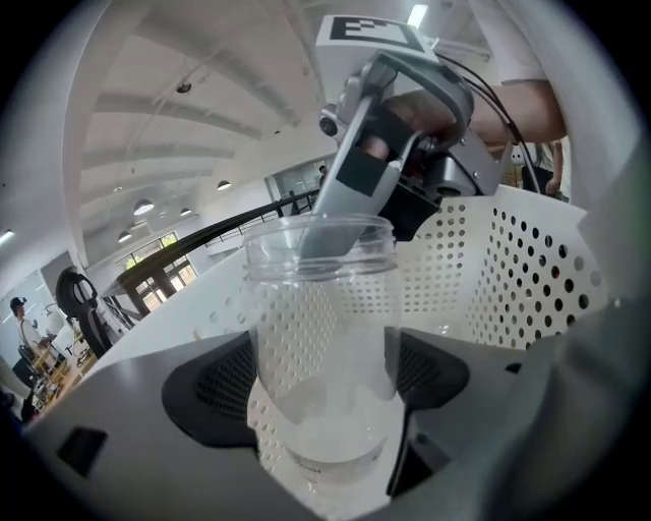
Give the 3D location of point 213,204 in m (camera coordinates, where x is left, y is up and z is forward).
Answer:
(5.123, 2.441, 5.947)

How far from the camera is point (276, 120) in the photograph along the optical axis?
389.2 centimetres

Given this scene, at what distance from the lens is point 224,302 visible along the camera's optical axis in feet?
0.354

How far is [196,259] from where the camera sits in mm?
6762

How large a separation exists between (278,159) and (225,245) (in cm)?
537.9

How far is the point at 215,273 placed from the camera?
0.349 feet

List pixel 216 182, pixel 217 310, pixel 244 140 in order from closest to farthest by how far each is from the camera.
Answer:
pixel 217 310, pixel 244 140, pixel 216 182

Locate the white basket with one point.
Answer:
[510,265]

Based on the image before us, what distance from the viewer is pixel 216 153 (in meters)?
4.136

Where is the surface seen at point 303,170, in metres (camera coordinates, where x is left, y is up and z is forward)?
(0.854, 3.544, 5.755)

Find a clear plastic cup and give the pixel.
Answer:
(321, 336)

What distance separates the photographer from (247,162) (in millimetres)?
5119

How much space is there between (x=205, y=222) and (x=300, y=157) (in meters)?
5.503

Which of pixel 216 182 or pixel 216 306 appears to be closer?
pixel 216 306

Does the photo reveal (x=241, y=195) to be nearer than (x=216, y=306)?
No

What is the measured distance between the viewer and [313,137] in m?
4.700

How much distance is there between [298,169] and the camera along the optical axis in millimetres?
5735

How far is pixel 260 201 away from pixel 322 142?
11.094 feet

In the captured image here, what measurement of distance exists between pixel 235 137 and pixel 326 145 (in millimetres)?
3152
